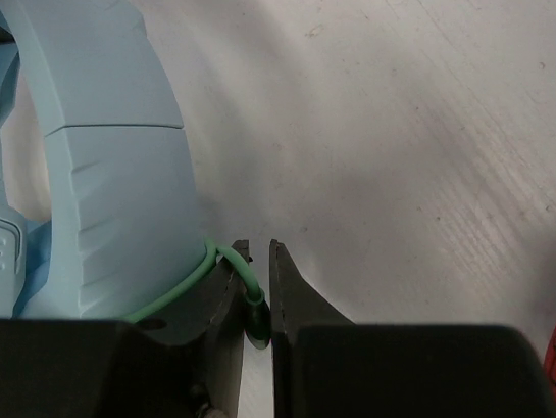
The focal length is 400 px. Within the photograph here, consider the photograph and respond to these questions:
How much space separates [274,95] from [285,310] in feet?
0.419

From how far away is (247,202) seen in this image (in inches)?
7.79

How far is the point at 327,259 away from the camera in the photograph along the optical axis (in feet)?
0.614

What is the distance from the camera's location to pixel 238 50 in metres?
0.191

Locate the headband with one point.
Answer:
[104, 108]

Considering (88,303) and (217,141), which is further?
(217,141)

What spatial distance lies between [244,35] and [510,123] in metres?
0.123

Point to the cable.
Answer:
(181, 287)

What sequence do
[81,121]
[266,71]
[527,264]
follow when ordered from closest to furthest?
1. [81,121]
2. [527,264]
3. [266,71]

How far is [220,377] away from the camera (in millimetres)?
83

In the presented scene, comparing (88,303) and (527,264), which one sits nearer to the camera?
(88,303)

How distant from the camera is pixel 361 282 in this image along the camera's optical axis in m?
0.183

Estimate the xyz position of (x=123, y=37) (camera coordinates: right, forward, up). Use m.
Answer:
(-0.046, 0.119, 0.051)

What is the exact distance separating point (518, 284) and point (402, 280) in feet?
0.150

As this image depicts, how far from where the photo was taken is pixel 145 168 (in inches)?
4.60

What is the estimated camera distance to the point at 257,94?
190 mm

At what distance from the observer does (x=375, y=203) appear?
17.7 centimetres

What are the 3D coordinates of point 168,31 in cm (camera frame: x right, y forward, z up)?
(-5.6, 20.2, 9.1)

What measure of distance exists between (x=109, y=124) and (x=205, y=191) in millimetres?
98
